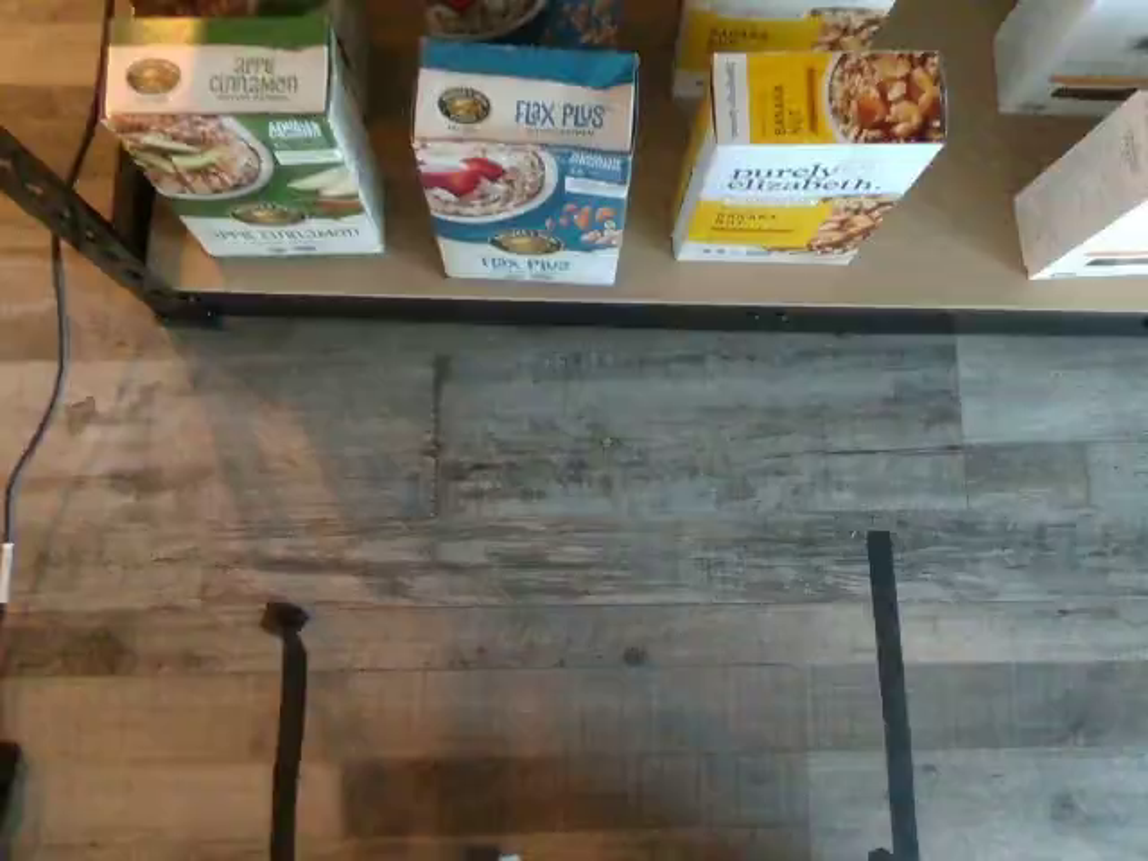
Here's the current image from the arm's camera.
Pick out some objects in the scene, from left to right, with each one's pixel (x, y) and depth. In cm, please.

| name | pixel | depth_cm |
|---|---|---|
| green apple cinnamon box | [252, 130] | 60.9 |
| blue flax oatmeal box | [524, 156] | 61.7 |
| yellow and white box | [793, 156] | 62.4 |
| white cardboard box | [1080, 58] | 74.5 |
| white cardboard box | [1086, 216] | 72.3 |

